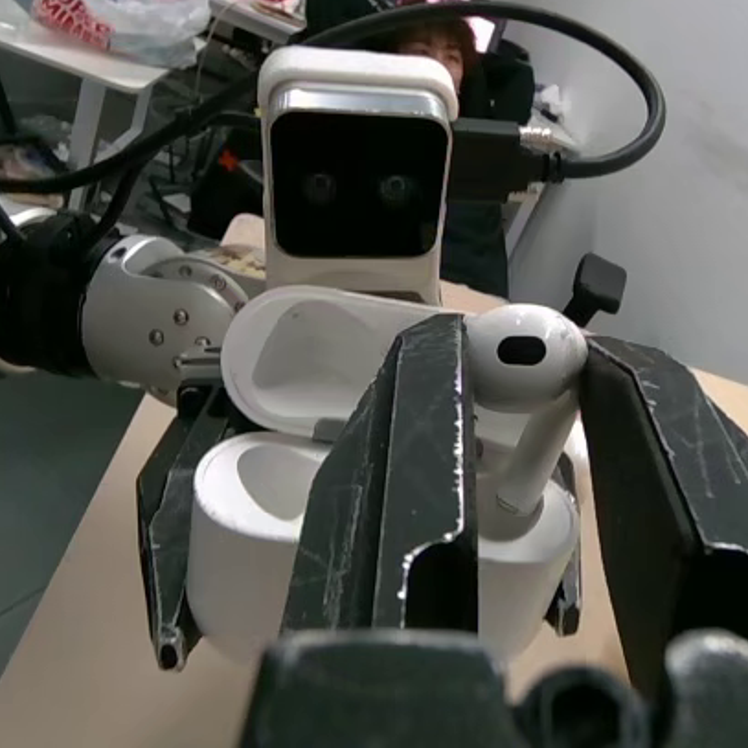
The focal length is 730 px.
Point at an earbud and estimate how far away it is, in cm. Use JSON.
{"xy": [526, 351], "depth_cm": 9.5}
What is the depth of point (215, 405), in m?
0.151
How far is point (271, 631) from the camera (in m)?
0.107
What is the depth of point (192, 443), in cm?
14.1
